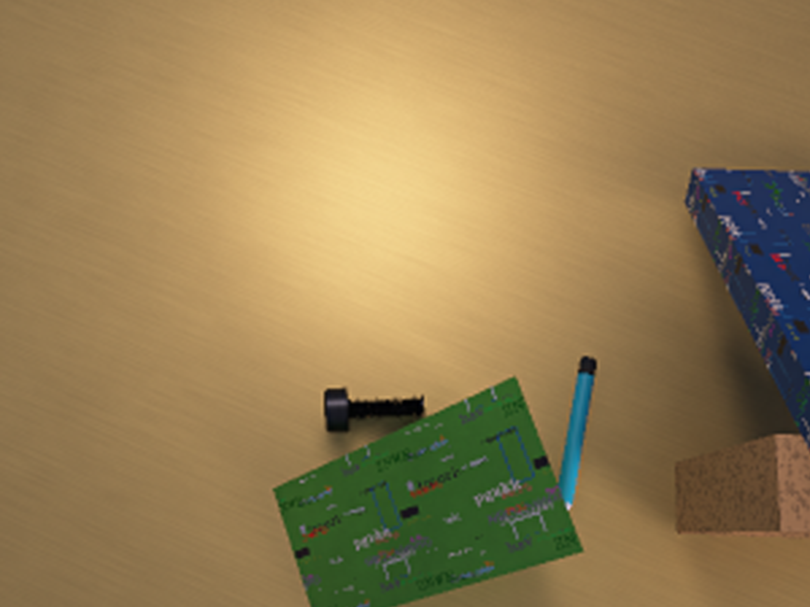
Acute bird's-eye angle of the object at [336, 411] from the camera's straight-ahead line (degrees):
85°
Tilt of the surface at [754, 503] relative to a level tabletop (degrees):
90°
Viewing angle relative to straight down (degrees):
15°
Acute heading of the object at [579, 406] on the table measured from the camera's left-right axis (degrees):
78°
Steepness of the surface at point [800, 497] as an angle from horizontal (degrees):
0°
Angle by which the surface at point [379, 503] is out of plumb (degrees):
48°
